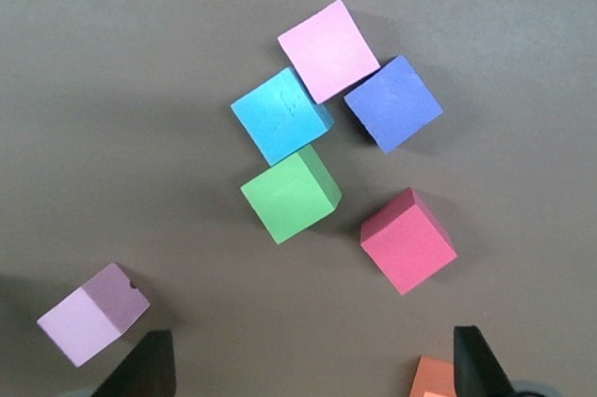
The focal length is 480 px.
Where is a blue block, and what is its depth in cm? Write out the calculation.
Pixel: (278, 114)
Opposite edges: (262, 83), (303, 145)
Size in the image = sqrt((303 - 262)^2 + (145 - 83)^2) = 74 px
Physical size ≈ 6.1 cm
Depth = focal length * physical size / size in the image = 480 * 6.1 / 74 = 39.6 cm
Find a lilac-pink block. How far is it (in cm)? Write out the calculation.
Pixel: (95, 315)
Opposite edges: (76, 291), (115, 340)
Size in the image = sqrt((115 - 76)^2 + (340 - 291)^2) = 63 px
Physical size ≈ 5.8 cm
Depth = focal length * physical size / size in the image = 480 * 5.8 / 63 = 44.2 cm
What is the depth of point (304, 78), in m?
0.386
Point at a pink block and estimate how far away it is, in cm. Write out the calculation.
Pixel: (328, 51)
Opposite edges: (308, 18), (348, 85)
Size in the image = sqrt((348 - 308)^2 + (85 - 18)^2) = 78 px
Physical size ≈ 6.1 cm
Depth = focal length * physical size / size in the image = 480 * 6.1 / 78 = 37.5 cm
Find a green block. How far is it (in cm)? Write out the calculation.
Pixel: (296, 192)
Opposite edges: (259, 216), (328, 172)
Size in the image = sqrt((328 - 259)^2 + (216 - 172)^2) = 82 px
Physical size ≈ 7.3 cm
Depth = focal length * physical size / size in the image = 480 * 7.3 / 82 = 42.7 cm
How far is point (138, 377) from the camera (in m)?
0.123
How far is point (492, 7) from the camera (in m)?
0.418
